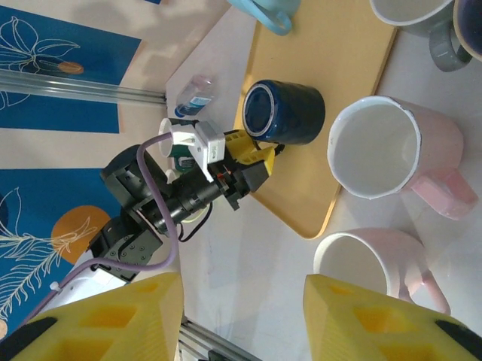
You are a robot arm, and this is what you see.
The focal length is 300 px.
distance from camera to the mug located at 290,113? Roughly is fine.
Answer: 0.38 m.
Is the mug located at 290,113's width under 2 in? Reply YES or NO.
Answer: NO.
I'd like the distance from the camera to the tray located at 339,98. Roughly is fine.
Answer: 0.39 m.
